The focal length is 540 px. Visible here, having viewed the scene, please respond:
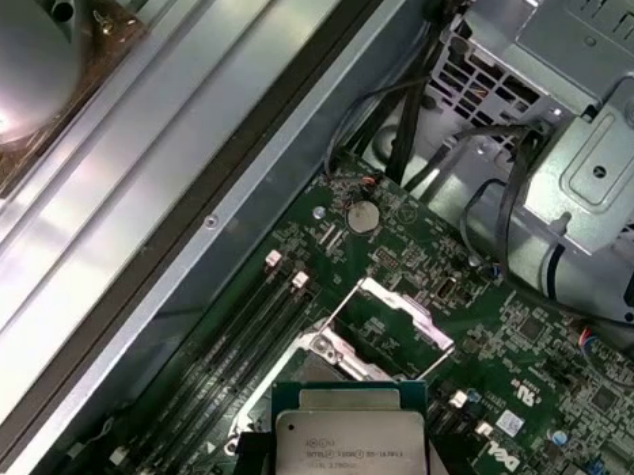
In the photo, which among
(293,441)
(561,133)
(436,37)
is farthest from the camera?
(436,37)

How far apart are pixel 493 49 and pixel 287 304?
0.184 metres

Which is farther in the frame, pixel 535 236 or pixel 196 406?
pixel 535 236

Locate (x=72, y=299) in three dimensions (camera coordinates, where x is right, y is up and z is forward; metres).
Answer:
(-0.166, -0.042, 0.363)

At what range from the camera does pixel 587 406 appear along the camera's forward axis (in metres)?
0.324

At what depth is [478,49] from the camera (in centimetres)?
26.6

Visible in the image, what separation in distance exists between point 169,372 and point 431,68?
0.248 meters

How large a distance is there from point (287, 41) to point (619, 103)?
21.7 cm

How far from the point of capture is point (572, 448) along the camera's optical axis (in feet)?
1.056

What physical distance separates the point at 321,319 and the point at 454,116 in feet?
0.521

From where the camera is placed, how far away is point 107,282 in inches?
14.02

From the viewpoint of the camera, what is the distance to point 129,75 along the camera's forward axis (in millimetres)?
376

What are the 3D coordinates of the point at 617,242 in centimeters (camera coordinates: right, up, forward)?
(19.3, -0.3, 34.6)

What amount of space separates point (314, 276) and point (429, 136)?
123 millimetres

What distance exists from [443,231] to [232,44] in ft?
0.643

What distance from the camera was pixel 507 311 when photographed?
331 millimetres

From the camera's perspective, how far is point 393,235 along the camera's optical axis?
0.337 m

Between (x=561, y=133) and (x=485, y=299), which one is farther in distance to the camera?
(x=485, y=299)

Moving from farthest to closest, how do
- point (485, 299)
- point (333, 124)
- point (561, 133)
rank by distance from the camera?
point (485, 299) → point (333, 124) → point (561, 133)

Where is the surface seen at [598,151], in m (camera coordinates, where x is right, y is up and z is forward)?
(0.134, 0.041, 0.256)

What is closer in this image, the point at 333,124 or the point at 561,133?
the point at 561,133

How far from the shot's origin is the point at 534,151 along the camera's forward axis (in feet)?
0.910

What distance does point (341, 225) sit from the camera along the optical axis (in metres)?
0.338
